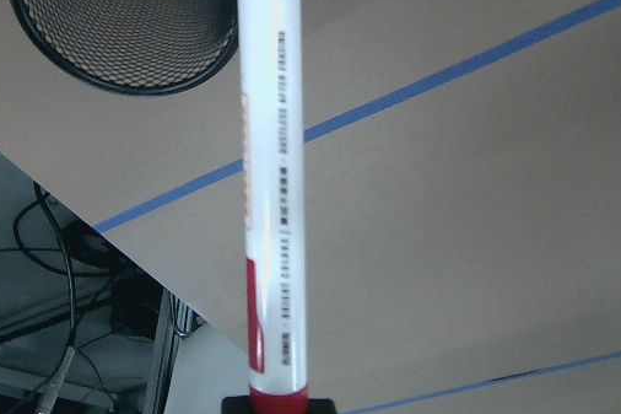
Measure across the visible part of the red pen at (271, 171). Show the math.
Physical size ≈ 1.3 cm
Opposite edges: (245, 172), (304, 171)
Apparent size = √((304 − 245)² + (172 − 171)²) = 59 px
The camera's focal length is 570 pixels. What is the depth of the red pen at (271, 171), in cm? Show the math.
Distance = focal length × physical size / apparent size = 570 × 1.3 / 59 = 12.6 cm
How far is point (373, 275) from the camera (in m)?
0.49
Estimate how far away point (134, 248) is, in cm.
47.5
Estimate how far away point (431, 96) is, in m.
0.36
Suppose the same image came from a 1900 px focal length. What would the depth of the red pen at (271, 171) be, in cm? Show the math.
Distance = focal length × physical size / apparent size = 1900 × 1.3 / 59 = 41.9 cm
